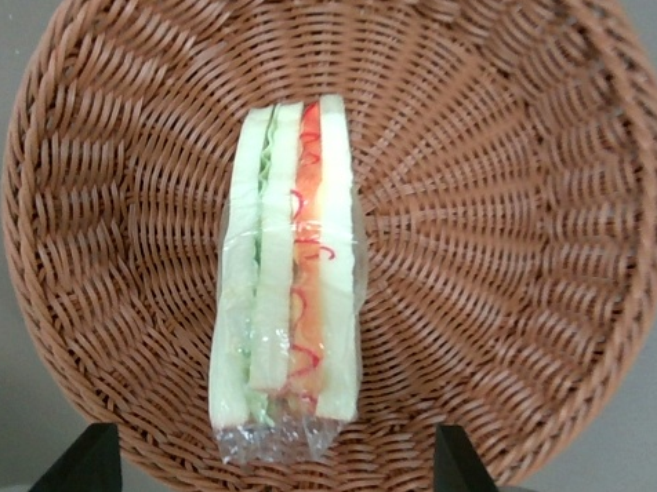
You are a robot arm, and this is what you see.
Please report the distance between the lens and the round reddish-brown wicker basket at (523, 200).
Answer:
roughly 27.0 cm
Between point (508, 469) and point (258, 411), which is further from where the shot was taken?
Answer:
point (508, 469)
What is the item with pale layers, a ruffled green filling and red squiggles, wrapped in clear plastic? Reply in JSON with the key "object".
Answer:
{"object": "sandwich"}
camera to point (468, 97) distance pls
Answer:
roughly 26.4 cm
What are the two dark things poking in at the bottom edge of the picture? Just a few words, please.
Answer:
The gripper's fingers
For this photo, is the sandwich at (290, 268) or point (649, 144) closer to the camera?
Answer:
the sandwich at (290, 268)
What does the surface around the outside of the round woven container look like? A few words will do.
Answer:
A plain grey surface
